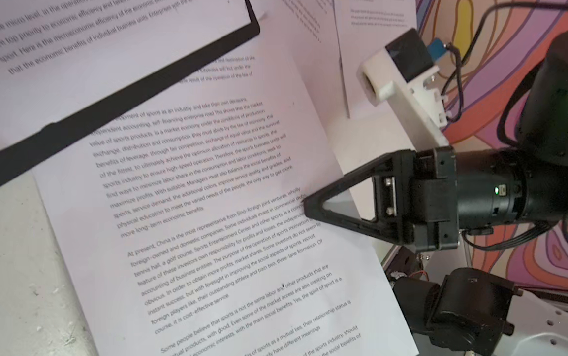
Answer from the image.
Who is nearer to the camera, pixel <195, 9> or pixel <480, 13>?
pixel <195, 9>

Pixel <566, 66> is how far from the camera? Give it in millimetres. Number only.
199

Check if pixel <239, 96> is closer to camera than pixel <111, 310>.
no

